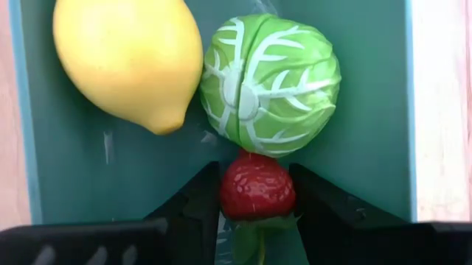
[request] Is a finger opening of 12 centimetres wide enough for the light-green round fruit at (271, 77)? Return a boolean.
[reply] True
[request] For reaching the light-green round fruit at (271, 77), does the red strawberry at (256, 191) go up or down in the picture?
[reply] Up.
[request] which direction does the yellow lemon need to be dragged to reach the light-green round fruit at (271, 77), right or left?
[reply] Right.
[request] To get to the yellow lemon in this view, which way must the red strawberry at (256, 191) slide, left or right?
[reply] Left.
